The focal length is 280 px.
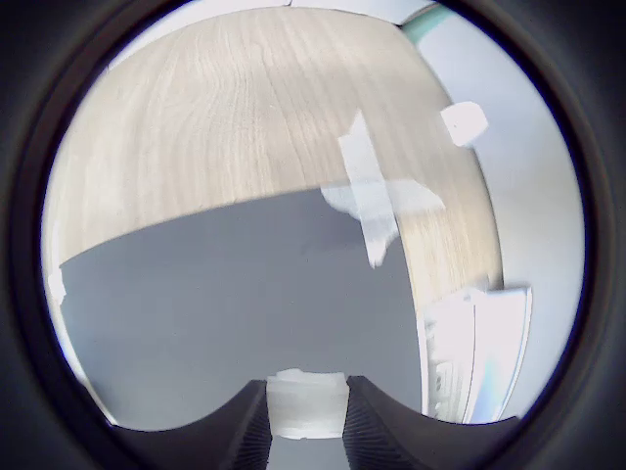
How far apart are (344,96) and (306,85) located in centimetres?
3.6

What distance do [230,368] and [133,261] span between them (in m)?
0.11

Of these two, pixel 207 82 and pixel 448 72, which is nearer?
pixel 207 82

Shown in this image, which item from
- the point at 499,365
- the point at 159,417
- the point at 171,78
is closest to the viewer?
the point at 159,417

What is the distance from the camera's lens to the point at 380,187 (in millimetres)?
211

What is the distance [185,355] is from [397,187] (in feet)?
0.70

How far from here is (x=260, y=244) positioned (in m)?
0.18

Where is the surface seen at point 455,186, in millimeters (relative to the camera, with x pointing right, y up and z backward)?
(137, 56, -234)

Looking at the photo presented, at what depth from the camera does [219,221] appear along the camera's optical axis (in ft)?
0.58

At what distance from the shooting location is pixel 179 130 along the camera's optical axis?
6.86 inches

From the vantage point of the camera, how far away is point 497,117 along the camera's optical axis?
0.565ft

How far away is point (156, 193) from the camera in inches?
6.57

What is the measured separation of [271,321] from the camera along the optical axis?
181 millimetres

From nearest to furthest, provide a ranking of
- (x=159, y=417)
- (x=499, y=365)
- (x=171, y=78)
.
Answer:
1. (x=159, y=417)
2. (x=171, y=78)
3. (x=499, y=365)

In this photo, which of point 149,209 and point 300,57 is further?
point 300,57

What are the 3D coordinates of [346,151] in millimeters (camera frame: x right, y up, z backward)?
(24, 71, -207)

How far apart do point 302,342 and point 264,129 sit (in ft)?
0.52

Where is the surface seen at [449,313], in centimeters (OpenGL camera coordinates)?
(12.6, -6.7, -22.3)

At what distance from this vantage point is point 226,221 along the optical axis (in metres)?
0.18

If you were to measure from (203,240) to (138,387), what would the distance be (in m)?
0.16

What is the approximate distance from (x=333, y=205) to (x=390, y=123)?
101mm

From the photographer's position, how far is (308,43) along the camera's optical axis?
21.3 cm

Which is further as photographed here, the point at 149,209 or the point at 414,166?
the point at 414,166
